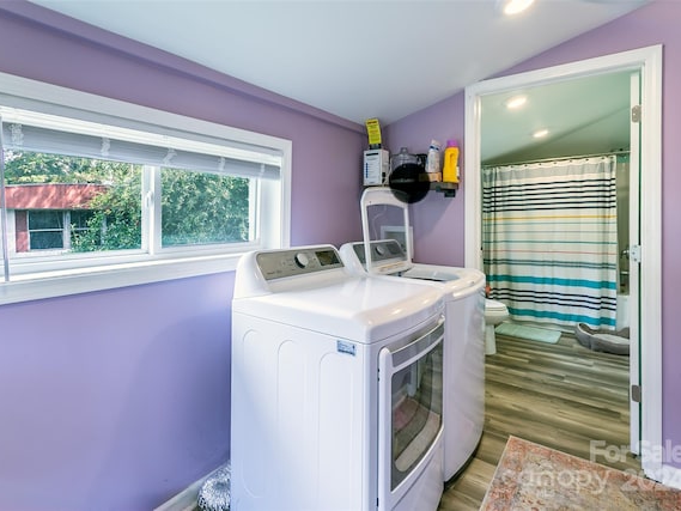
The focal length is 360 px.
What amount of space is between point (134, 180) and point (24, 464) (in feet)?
3.36

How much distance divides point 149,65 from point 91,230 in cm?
65

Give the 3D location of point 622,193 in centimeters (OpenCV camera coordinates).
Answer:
(277, -61, 362)

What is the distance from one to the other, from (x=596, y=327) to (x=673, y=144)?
2.54 m

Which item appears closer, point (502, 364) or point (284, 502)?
point (284, 502)

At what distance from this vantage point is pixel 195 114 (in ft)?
4.84

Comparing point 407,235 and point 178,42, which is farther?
point 407,235

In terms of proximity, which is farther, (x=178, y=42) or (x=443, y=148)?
(x=443, y=148)

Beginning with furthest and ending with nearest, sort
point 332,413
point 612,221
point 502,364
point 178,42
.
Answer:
point 612,221
point 502,364
point 178,42
point 332,413

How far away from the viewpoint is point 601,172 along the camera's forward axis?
3.59 meters

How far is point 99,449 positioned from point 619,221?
440 centimetres

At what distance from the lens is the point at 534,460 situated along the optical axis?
184 centimetres

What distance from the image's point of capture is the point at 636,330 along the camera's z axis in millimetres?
1844

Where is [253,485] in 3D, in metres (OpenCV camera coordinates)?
(-0.32, 0.85, 1.31)

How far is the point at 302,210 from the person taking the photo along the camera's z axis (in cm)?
205

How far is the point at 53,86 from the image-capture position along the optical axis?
42.1 inches

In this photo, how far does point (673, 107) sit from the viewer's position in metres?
1.68

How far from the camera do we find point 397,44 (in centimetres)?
164

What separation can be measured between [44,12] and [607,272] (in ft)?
14.5

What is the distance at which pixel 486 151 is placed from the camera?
3.87 m

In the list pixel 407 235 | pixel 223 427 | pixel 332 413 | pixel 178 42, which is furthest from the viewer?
pixel 407 235

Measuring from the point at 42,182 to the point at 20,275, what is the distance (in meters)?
0.32

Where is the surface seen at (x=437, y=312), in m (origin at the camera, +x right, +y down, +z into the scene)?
(0.36, 0.22, 1.37)
